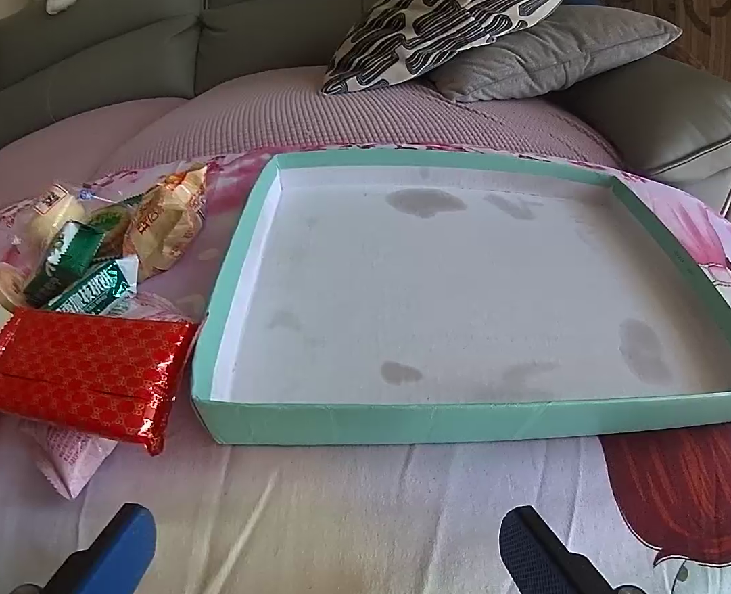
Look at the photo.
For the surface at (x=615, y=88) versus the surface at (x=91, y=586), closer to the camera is the surface at (x=91, y=586).
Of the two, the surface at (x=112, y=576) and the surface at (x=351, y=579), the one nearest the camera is the surface at (x=112, y=576).
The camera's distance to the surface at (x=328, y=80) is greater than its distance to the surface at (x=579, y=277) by 29.2 cm.
